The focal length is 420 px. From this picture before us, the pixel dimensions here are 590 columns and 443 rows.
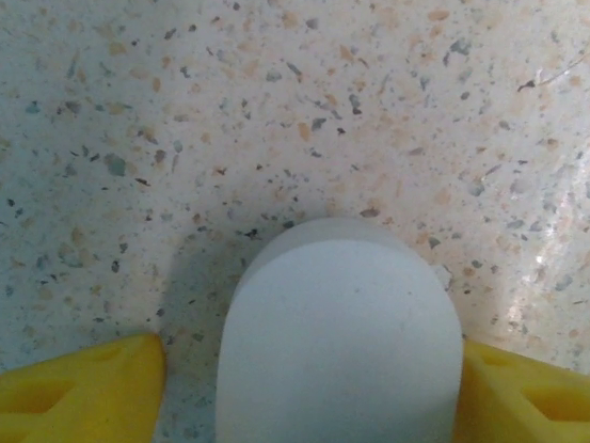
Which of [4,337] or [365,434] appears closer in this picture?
[365,434]

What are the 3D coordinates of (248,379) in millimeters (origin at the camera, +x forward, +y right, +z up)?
(68, -8, -25)

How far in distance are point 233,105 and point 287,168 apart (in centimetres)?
1.7

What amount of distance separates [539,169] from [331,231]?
47 millimetres

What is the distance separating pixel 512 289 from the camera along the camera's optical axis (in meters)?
0.090

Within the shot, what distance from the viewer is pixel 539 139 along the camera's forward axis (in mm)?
82

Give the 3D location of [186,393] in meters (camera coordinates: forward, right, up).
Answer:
(0.098, -0.026, -0.040)

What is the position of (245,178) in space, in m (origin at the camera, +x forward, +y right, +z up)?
(0.086, -0.010, 0.009)

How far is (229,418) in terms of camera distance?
0.069 metres

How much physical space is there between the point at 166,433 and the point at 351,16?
102mm

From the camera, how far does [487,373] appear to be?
72 millimetres

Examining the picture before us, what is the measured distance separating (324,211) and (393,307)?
29 millimetres

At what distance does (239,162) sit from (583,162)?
0.070m

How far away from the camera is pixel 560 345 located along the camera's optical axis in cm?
9.2

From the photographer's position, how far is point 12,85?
0.274ft

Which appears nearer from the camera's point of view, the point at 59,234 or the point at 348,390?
the point at 348,390

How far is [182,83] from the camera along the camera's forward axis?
3.23 inches

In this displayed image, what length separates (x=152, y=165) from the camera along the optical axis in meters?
0.086

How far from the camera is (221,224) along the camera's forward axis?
8.9cm

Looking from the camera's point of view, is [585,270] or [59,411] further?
[585,270]
